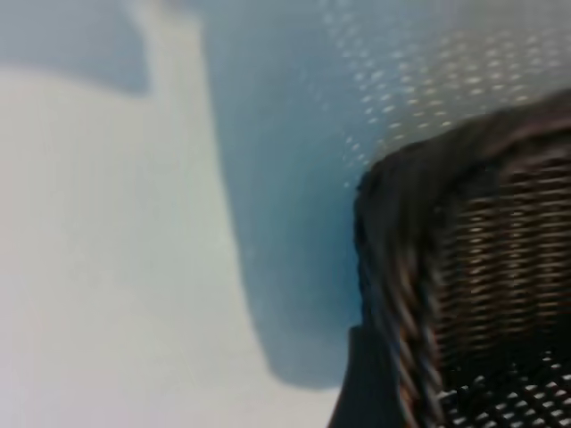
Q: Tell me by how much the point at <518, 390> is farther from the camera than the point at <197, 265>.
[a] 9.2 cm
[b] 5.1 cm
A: [b]
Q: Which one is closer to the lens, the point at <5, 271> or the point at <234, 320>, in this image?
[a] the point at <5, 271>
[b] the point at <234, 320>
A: [a]
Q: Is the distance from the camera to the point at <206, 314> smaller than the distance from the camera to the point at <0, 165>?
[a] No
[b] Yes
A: [a]
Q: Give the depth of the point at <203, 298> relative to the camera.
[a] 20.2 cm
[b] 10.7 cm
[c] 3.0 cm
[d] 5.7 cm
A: [a]
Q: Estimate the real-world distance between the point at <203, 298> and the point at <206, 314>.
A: 0.9 cm
